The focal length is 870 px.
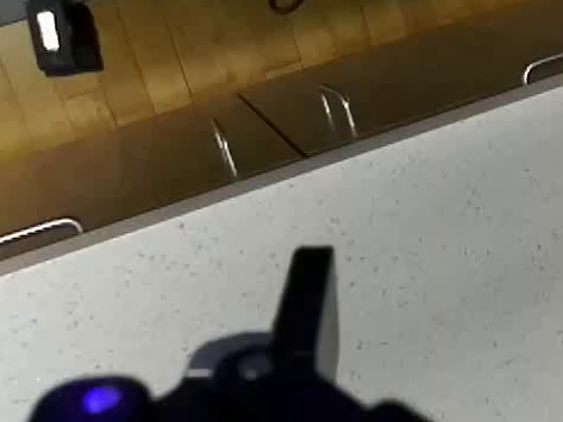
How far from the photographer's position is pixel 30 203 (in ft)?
2.851

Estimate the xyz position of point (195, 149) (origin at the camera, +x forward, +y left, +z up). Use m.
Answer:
(0.888, 0.084, 0.062)

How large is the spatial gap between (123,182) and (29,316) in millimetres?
344

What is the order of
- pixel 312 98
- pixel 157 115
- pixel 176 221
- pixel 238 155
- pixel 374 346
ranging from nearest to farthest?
pixel 176 221, pixel 374 346, pixel 238 155, pixel 312 98, pixel 157 115

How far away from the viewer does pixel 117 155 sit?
1032 mm

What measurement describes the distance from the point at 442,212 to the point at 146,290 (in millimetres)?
176

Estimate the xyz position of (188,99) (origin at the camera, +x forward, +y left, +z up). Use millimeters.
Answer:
(1382, 141, 175)

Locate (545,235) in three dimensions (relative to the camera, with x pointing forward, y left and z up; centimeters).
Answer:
(53.0, -16.6, -1.6)

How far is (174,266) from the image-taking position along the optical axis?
0.500 m

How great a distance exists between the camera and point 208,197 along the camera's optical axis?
509 millimetres

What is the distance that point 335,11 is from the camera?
1.375 meters

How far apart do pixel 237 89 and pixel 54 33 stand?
3.144 feet

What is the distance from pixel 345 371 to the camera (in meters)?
0.529

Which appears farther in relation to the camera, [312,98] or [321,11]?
[321,11]

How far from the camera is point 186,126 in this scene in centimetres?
109.2

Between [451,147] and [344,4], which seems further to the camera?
[344,4]

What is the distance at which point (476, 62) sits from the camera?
2.847ft

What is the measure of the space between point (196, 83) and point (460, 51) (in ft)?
1.686

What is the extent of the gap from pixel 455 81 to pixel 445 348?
33.7 centimetres

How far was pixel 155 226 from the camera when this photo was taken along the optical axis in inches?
19.36

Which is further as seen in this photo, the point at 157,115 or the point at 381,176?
the point at 157,115

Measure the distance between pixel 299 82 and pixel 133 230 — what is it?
70.5 centimetres

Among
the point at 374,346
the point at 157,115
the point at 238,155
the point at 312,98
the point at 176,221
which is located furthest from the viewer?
the point at 157,115
